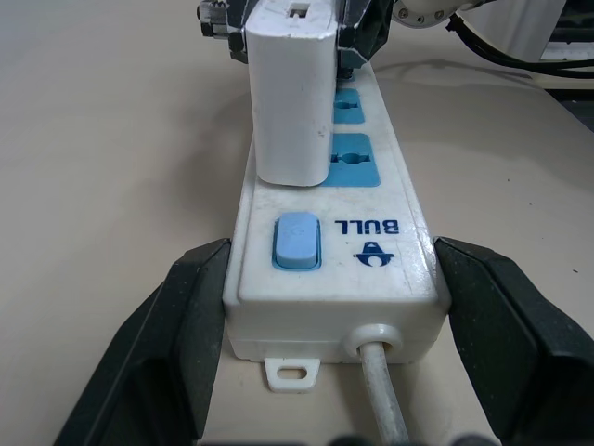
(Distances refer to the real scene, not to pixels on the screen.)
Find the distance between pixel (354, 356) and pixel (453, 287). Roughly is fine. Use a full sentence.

Measured point to point, pixel (354, 356) and pixel (453, 287) are 3 cm apart.

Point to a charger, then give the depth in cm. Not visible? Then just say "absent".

(290, 103), 9 cm

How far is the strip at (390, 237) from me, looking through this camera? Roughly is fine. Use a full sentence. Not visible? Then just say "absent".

The strip at (390, 237) appears at a camera distance of 10 cm.

